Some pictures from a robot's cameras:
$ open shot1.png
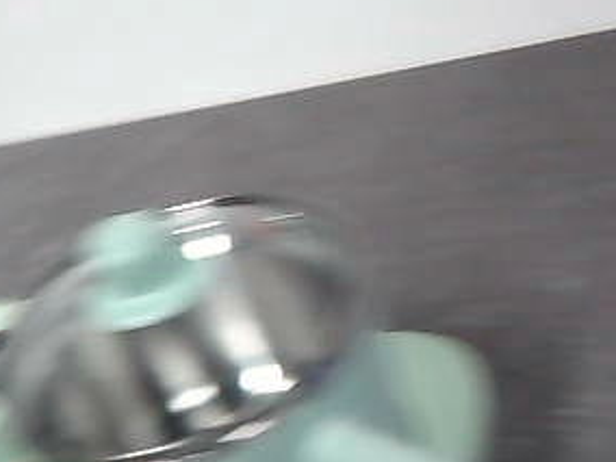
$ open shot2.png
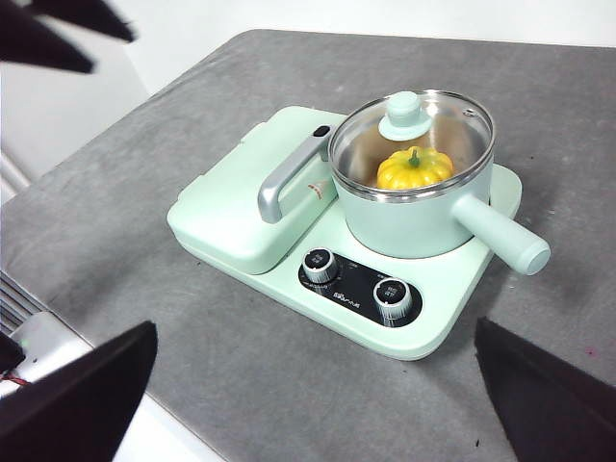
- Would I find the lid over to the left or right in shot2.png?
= right
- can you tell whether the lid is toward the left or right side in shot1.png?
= left
